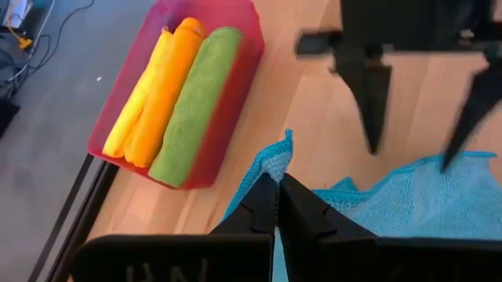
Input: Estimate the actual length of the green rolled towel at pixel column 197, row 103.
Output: 20.5 cm
